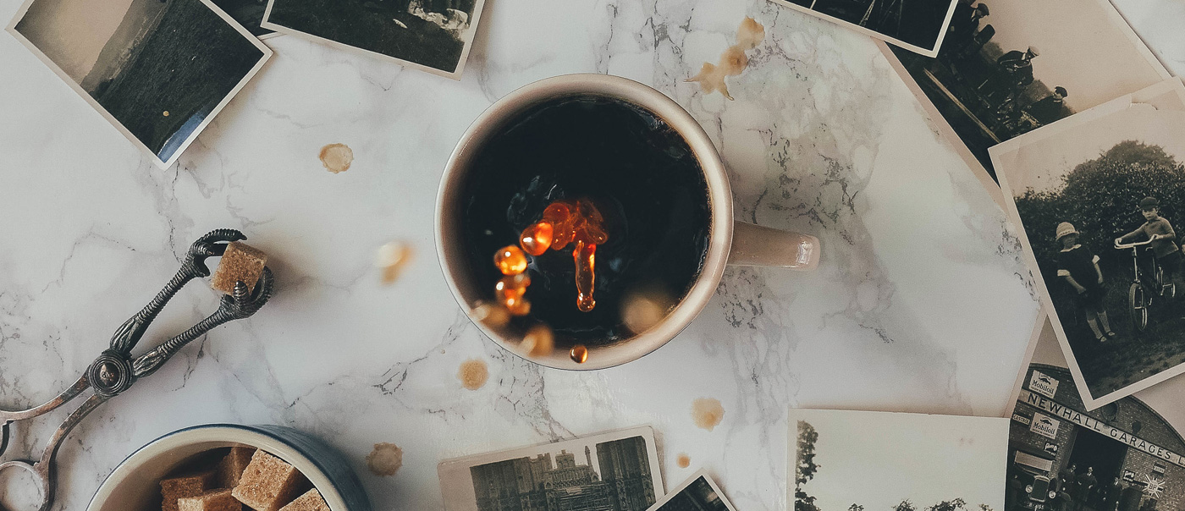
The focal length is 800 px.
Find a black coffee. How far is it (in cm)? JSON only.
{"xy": [615, 185], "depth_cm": 25.6}
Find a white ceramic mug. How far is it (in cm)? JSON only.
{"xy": [720, 224], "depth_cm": 22.8}
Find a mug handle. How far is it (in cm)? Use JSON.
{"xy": [773, 248], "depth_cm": 24.7}
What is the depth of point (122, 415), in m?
0.303
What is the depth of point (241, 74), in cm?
29.6
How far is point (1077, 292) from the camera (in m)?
0.295
